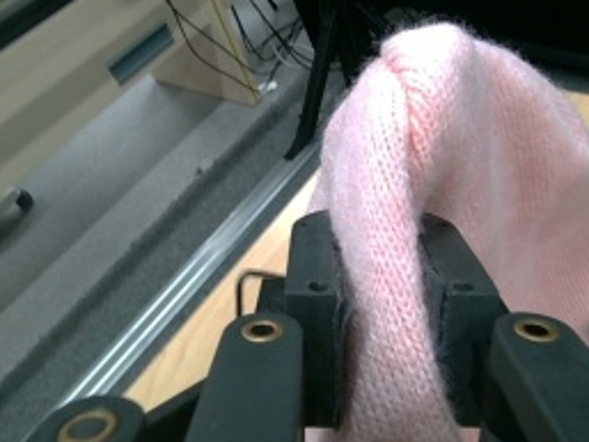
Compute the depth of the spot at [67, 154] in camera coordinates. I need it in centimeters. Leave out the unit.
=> 185
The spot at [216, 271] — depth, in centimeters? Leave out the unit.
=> 128
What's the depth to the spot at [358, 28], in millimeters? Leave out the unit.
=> 1444
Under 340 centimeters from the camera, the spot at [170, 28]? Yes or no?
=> Yes.
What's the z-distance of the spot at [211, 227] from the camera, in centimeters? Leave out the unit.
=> 139
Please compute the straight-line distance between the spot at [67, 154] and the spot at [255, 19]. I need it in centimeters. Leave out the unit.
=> 93
